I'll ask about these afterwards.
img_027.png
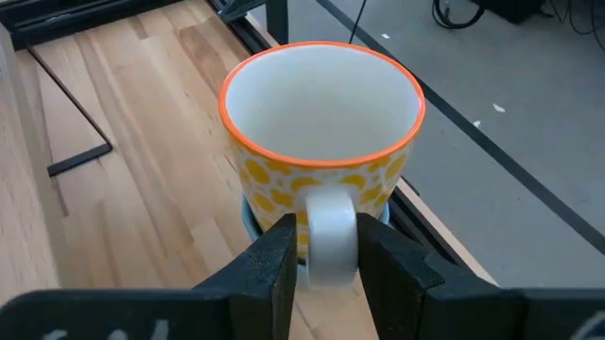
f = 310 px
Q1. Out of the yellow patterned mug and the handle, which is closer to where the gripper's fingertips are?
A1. The handle

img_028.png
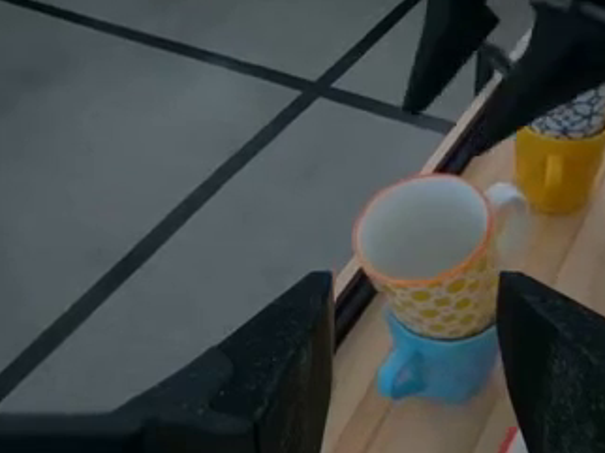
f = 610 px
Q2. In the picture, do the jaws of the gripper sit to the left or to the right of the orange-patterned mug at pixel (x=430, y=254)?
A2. Left

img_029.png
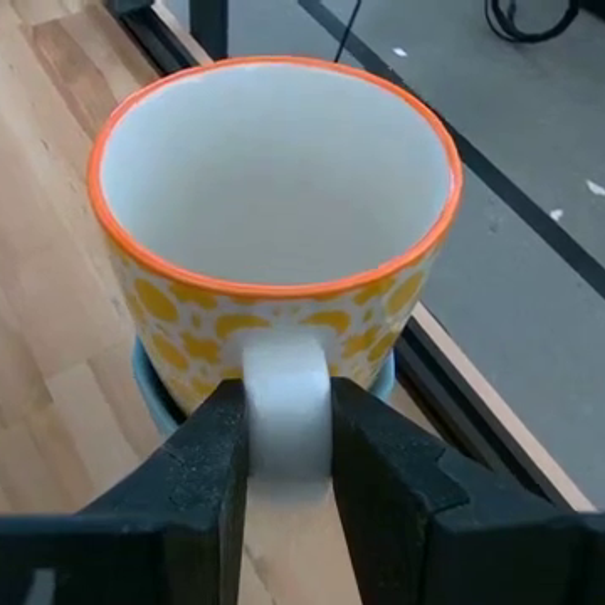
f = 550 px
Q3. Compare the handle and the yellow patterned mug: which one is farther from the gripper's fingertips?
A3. The yellow patterned mug

